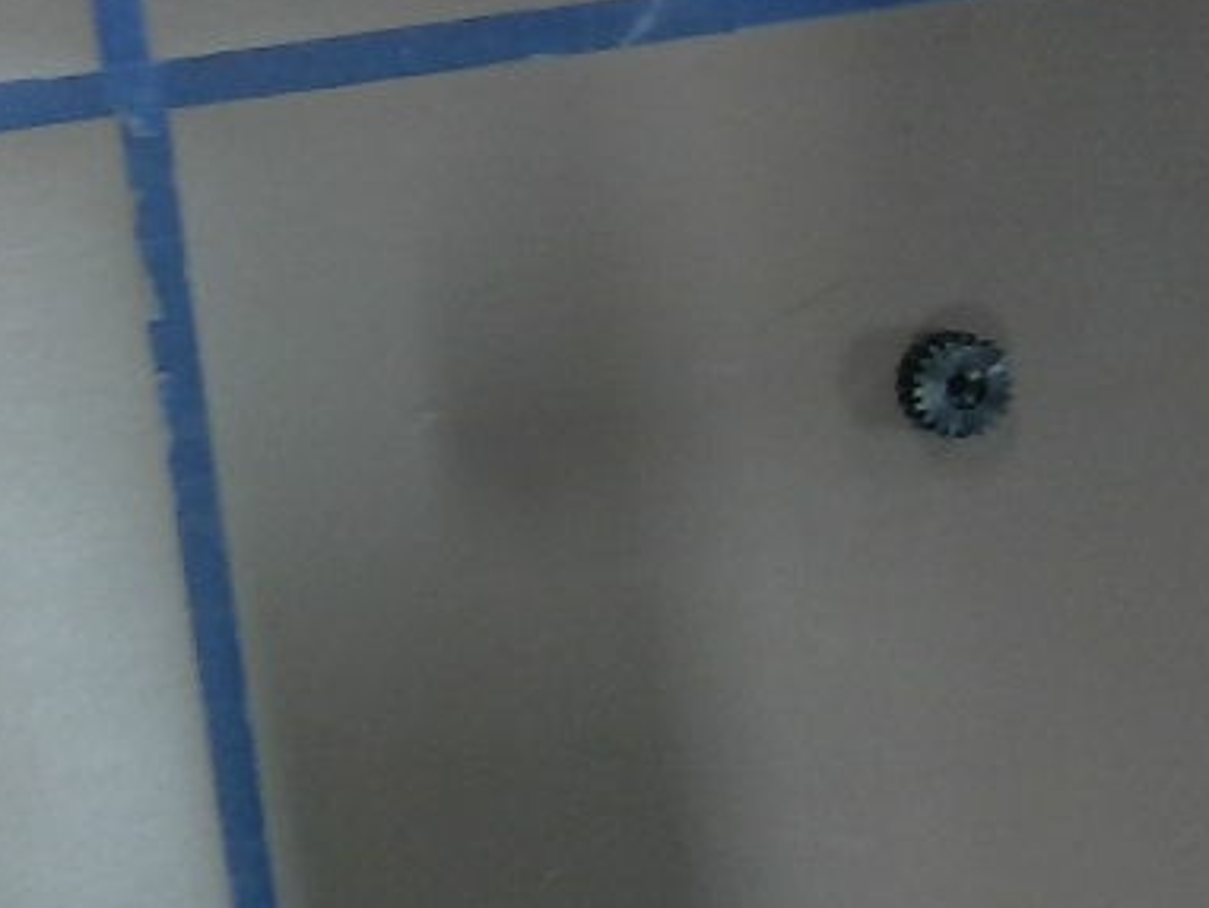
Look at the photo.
Determine the physical width of the small dark toothed gear at (x=956, y=379). (in cm) Answer: 2.2 centimetres
camera to the small dark toothed gear at (x=956, y=379) distance pls
(in cm) Answer: The depth is 30.5 centimetres.
